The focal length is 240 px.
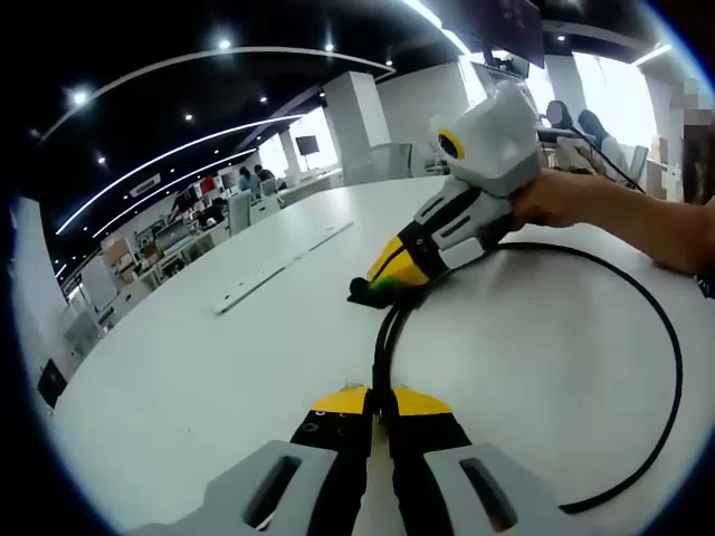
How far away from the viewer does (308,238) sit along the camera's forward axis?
1.431ft

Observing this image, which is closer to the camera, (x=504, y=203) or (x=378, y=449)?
(x=378, y=449)

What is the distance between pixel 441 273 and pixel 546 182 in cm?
11.8

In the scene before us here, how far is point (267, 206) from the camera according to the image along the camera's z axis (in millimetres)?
2135

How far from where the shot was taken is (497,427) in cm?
9.0

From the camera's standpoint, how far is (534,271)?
7.24 inches

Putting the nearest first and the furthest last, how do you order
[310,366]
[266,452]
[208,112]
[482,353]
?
[266,452]
[482,353]
[310,366]
[208,112]

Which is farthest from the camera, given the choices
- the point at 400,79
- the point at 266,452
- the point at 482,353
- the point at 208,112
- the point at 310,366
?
the point at 400,79

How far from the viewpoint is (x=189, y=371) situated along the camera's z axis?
176 millimetres

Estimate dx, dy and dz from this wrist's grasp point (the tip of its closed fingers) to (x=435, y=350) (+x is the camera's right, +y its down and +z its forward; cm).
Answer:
(4.3, -0.1, 2.3)

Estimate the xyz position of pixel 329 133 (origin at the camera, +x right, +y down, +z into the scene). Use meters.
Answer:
(-1.055, -3.303, 4.694)

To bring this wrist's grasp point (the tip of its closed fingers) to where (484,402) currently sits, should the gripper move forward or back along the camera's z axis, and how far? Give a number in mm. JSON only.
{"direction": "back", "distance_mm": 19}

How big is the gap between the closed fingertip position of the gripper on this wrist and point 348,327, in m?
0.069

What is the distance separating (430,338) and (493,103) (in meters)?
0.167

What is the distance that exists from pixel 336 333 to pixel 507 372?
0.431ft

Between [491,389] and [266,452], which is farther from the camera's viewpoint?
[491,389]

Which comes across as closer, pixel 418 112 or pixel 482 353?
pixel 482 353

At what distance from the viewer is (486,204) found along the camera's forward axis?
0.154m

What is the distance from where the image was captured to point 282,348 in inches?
7.25

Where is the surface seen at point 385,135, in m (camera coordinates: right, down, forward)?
(0.196, -2.398, 3.533)

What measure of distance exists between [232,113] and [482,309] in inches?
206.39

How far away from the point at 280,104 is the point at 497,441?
573.5 centimetres

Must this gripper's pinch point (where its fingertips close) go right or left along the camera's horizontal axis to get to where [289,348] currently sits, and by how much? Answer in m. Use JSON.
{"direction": "left", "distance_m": 0.068}

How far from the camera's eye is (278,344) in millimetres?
190

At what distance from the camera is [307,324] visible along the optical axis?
206 mm

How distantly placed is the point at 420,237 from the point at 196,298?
1.325ft

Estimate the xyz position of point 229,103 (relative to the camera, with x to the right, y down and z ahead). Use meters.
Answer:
(-2.537, -3.021, 2.700)
